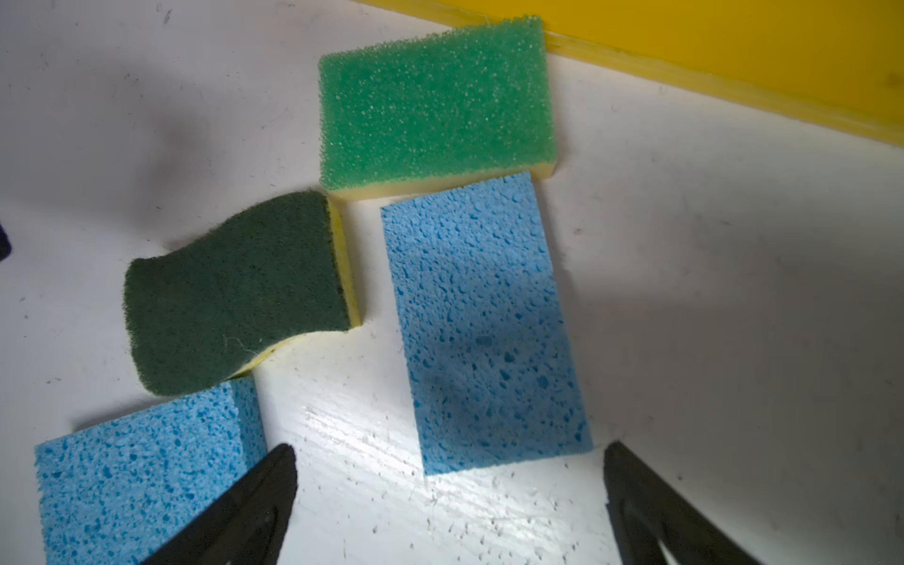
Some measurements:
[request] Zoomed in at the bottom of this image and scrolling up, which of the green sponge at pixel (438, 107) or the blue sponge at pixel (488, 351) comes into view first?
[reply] The blue sponge
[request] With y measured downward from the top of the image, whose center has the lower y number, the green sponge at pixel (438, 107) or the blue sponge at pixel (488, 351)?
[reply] The green sponge
